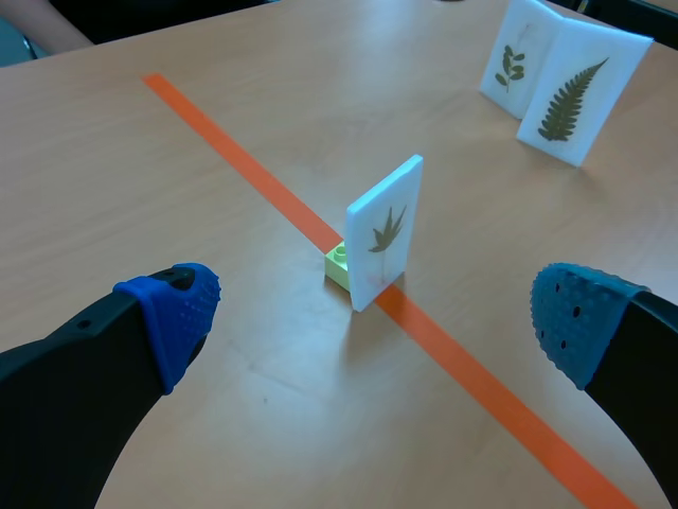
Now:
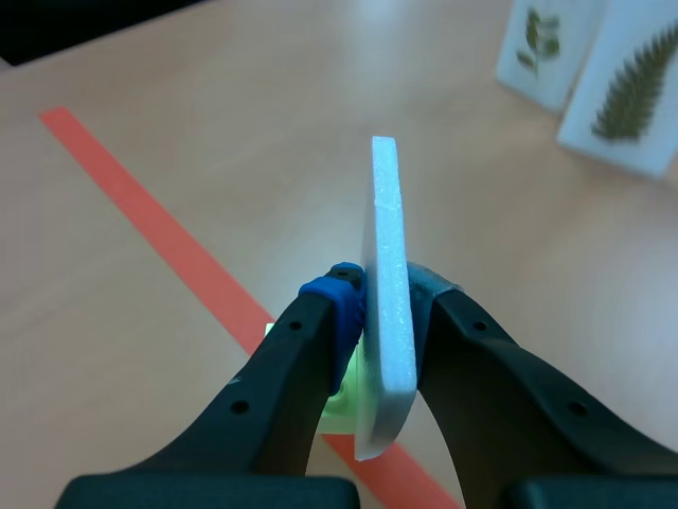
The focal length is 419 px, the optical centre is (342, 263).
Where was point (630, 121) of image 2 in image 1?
[562, 129]
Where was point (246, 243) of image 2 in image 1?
[305, 178]
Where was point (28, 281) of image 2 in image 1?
[157, 187]
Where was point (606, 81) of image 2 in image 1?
[549, 100]
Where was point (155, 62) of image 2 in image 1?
[224, 47]
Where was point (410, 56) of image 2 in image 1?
[419, 67]
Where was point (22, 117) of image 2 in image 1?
[127, 77]
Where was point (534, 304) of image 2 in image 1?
[487, 230]
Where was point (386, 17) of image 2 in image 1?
[403, 34]
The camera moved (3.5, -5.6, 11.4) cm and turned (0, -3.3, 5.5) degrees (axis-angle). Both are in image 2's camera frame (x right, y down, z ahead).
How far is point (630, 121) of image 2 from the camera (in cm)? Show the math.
Match in image 1: (562, 129)
Lens distortion: small
With the camera's turn undone = (562, 129) rotated by (0, 3.3, -5.5) degrees = (579, 102)
Shift in x = 579 - 630 = -51 px
Pixels from centre = 579 - 342 = 237 px
Depth = (focal length · move right - pixels from centre · move ahead) / shift = (419 · 3.5 - 237 · 11.4) / (-51) = (1466.5 - 2701.8) / (-51) = -1235.3 / (-51) = 24.2 cm
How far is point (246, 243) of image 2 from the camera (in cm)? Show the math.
Match in image 1: (305, 178)
Lens distortion: small
With the camera's turn undone = (305, 178) rotated by (0, 3.3, -5.5) degrees = (321, 181)
Shift in x = 321 - 246 = 75 px
Pixels from centre = 321 - 342 = -21 px
Depth = (focal length · move right - pixels from centre · move ahead) / shift = (419 · 3.5 - (-21) · 11.4) / 75 = (1466.5 - (-239.4)) / 75 = 1705.9 / 75 = 22.7 cm
